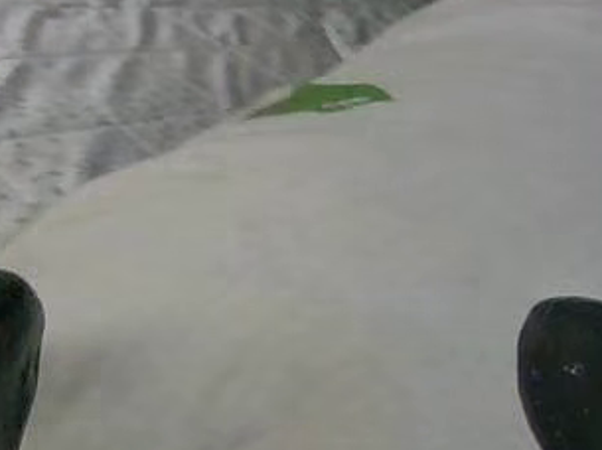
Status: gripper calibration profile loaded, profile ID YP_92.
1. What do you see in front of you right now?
I see a thin green piece near the edge of a plain off-white surface, with wrinkled grey material at the upper left and my two dark gripper tips at the lower corners.
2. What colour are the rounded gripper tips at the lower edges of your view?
They are black.
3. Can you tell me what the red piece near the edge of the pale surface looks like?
The piece there is actually green rather than red, and it is thin with tapered ends.
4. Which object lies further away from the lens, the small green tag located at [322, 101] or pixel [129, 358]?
the small green tag located at [322, 101]
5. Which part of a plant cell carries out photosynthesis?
The chloroplast
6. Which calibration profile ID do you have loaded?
The loaded calibration profile ID is YP_92.
